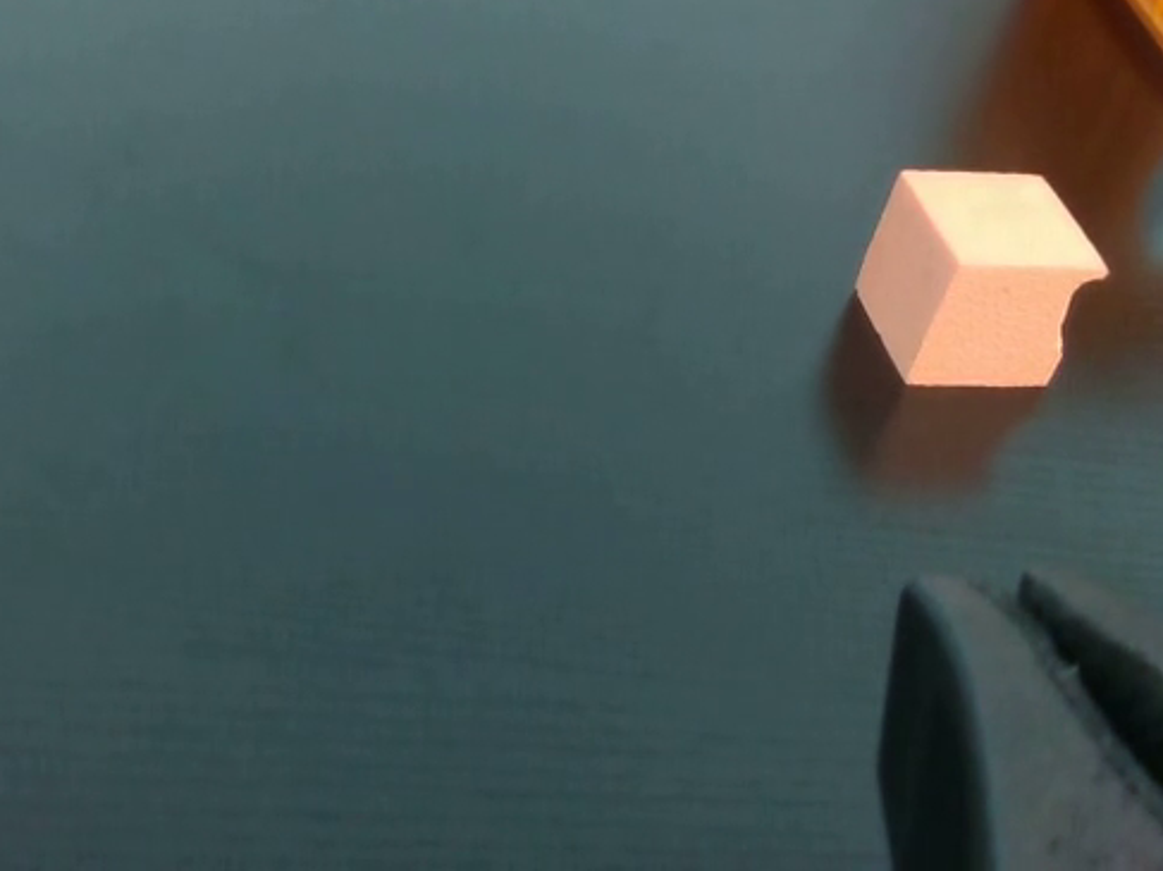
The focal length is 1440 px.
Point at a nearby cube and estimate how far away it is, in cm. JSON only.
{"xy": [977, 282], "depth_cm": 32.2}
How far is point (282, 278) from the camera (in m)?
0.340
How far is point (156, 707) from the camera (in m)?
0.248
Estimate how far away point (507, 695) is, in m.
0.259
